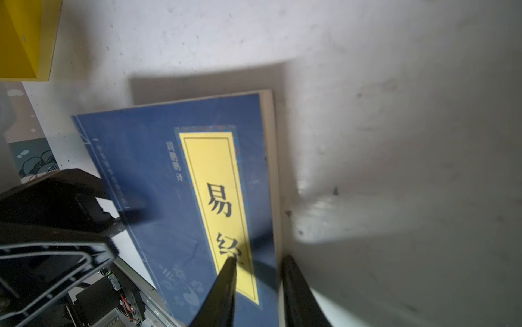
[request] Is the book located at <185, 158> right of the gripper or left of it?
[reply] left
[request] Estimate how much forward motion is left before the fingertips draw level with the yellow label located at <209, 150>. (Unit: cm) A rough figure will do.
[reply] ~1 centimeter
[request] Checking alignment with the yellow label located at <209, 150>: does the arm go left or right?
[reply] left
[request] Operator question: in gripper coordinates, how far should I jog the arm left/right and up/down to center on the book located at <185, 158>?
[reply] left 3.4 cm, up 5.0 cm
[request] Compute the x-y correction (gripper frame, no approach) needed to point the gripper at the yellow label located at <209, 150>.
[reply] left 2.0 cm, up 5.6 cm
